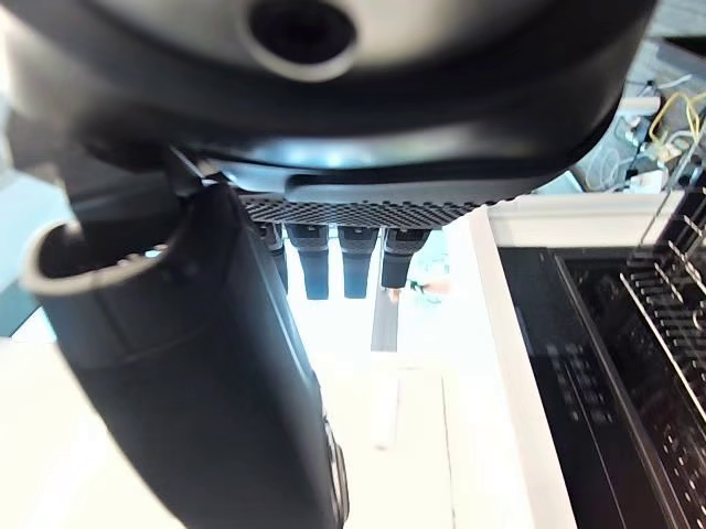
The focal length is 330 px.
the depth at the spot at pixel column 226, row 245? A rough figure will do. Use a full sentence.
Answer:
Measured from the camera, the spot at pixel column 226, row 245 is 6 cm away.
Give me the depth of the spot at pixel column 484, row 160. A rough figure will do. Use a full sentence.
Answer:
The spot at pixel column 484, row 160 lies at roughly 6 cm from the camera.
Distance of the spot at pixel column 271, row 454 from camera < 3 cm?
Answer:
No
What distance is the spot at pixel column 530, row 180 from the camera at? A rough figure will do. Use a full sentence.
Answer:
Looking through the camera, the spot at pixel column 530, row 180 is about 7 cm away.
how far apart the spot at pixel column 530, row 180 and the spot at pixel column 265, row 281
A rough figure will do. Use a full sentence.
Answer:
In the real scene, the spot at pixel column 530, row 180 and the spot at pixel column 265, row 281 are separated by 6 cm, point to point.
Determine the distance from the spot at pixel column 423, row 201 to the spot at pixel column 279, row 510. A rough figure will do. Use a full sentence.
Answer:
The straight-line distance between the spot at pixel column 423, row 201 and the spot at pixel column 279, row 510 is 7 cm.
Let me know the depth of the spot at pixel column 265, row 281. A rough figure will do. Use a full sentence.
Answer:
From the lens, the spot at pixel column 265, row 281 is about 6 cm away.
